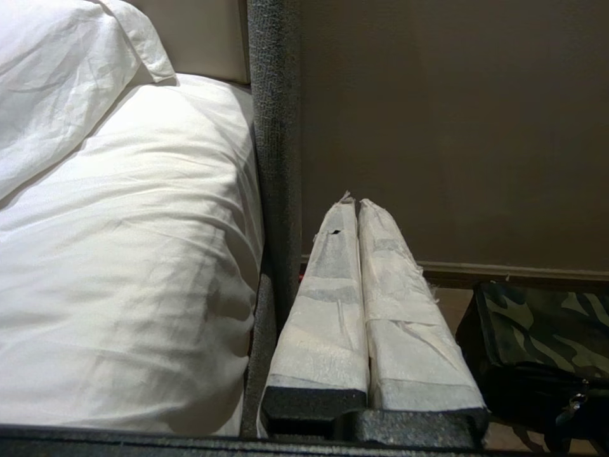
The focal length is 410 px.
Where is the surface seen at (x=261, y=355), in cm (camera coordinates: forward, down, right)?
(59.4, 18.3, -6.4)

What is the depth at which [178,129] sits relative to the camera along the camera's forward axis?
456 mm

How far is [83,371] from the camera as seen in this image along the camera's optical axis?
0.802ft

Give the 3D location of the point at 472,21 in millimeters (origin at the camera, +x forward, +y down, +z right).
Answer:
(663, -337, 273)

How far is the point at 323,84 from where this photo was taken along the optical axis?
0.753 metres

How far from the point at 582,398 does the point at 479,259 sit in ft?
1.250

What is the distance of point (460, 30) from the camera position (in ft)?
2.213

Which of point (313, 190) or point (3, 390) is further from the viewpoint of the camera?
point (313, 190)

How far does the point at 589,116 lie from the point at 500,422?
60.1 centimetres

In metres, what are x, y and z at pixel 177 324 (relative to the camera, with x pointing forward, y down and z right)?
(0.305, 0.071, -0.094)

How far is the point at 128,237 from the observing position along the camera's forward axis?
0.330m

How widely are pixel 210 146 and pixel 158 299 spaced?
0.206 metres

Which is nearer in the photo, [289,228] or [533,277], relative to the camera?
[289,228]

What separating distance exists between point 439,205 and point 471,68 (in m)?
0.299

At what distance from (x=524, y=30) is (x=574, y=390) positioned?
0.606 m

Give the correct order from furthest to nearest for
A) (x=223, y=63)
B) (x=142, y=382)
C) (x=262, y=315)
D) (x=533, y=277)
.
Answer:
(x=533, y=277), (x=262, y=315), (x=223, y=63), (x=142, y=382)

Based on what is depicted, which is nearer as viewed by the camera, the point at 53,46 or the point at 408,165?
the point at 53,46

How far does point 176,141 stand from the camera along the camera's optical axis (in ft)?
1.447

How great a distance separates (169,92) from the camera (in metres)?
0.517

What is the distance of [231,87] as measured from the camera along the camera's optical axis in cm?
56.4

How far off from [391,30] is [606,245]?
71.2 cm

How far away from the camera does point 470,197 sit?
882 mm

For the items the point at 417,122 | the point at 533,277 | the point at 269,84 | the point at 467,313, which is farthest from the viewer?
the point at 533,277
